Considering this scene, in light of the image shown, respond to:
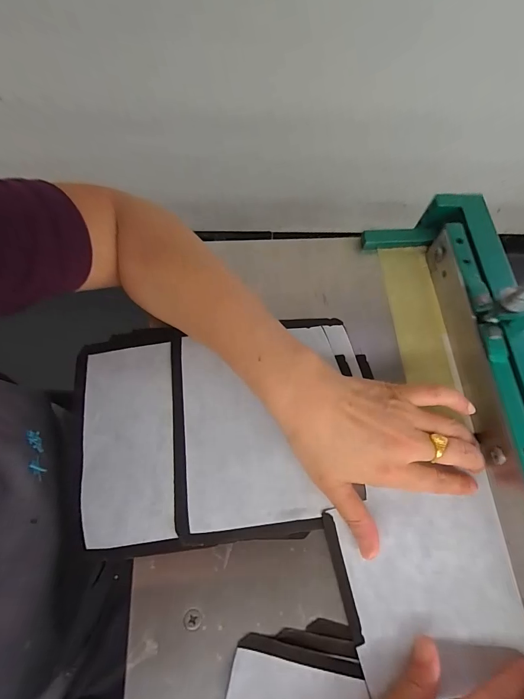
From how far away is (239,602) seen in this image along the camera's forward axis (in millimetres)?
243

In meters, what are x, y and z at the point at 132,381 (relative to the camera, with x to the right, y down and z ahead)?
(-0.109, 0.027, 0.301)

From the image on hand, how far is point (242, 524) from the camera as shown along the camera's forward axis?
0.258m

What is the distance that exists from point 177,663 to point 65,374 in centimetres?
38.2

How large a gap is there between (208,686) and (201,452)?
5.64 inches

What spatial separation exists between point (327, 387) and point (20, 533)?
224mm

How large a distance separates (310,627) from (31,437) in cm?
23.7

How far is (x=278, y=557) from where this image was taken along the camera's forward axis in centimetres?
25.4

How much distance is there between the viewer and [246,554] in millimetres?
254

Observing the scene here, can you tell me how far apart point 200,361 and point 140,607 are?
17.9cm

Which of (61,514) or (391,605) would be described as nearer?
(391,605)

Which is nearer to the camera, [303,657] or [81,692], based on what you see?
[303,657]

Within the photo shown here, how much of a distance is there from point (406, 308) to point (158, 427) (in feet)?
0.800

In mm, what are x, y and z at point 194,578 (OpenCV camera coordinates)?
(-47, 158, 246)

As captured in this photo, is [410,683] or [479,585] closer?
[410,683]

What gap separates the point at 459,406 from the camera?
0.252 m

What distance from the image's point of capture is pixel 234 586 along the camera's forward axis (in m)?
0.246

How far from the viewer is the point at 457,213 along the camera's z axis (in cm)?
33.4

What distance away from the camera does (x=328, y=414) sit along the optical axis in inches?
9.46

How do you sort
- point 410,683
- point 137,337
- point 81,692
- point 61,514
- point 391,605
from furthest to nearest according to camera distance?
point 81,692, point 137,337, point 61,514, point 391,605, point 410,683

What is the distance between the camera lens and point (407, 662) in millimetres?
226

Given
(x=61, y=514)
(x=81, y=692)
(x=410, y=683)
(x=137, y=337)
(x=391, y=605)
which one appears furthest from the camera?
(x=81, y=692)

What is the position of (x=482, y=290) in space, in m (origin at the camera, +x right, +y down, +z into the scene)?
(0.183, -0.049, 0.296)
